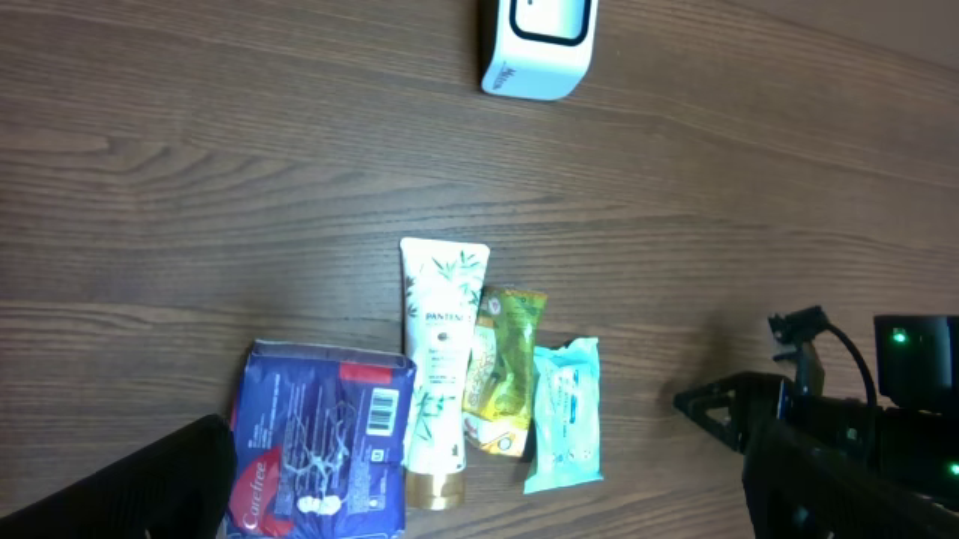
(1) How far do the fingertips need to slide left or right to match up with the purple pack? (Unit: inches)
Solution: left 4.4in
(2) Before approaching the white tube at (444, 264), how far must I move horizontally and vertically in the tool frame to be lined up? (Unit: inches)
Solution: left 1.3in, then down 4.1in
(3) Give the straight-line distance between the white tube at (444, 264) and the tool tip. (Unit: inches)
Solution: roughly 12.6in
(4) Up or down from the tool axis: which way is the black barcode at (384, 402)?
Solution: down
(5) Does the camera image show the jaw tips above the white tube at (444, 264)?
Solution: no
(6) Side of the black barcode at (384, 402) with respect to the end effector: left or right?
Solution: left
